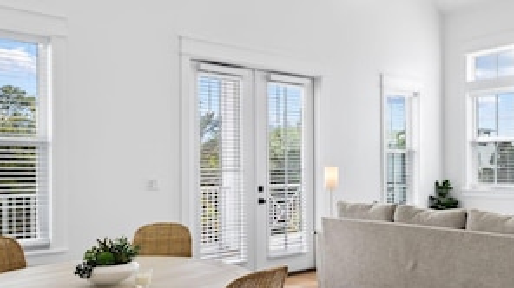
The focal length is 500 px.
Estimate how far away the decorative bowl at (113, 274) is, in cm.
216.6
